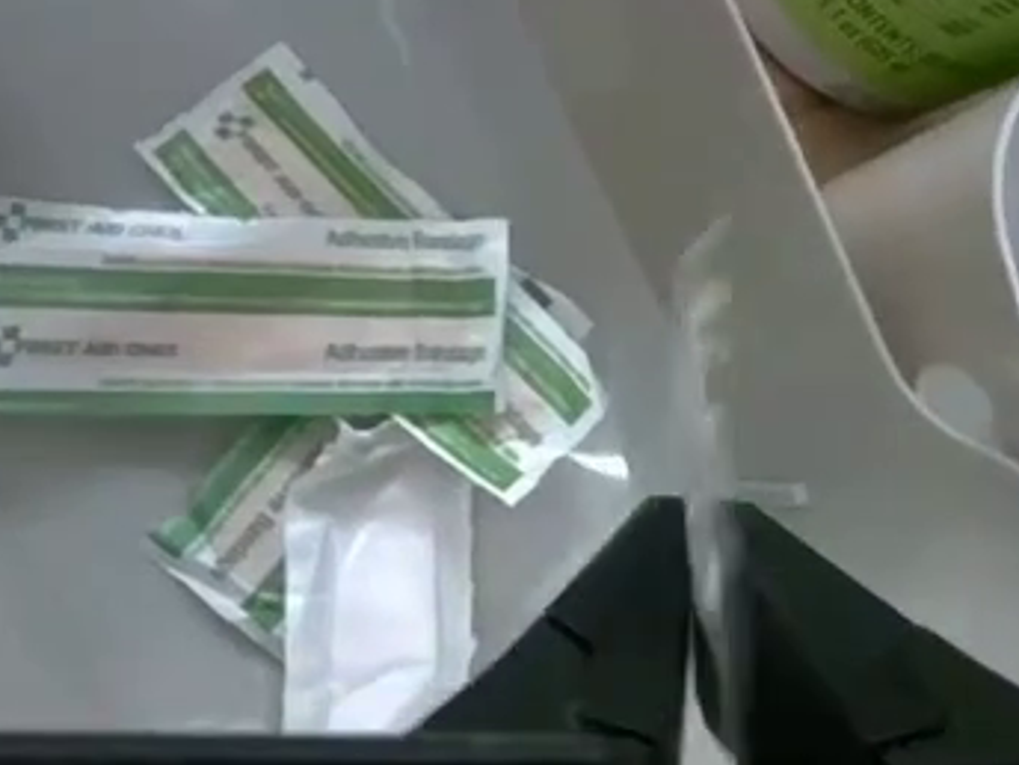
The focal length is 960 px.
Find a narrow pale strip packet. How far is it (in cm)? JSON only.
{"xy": [143, 312], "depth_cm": 15.8}
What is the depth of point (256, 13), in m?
0.17
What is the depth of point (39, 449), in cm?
15.0
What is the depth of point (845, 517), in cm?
18.8
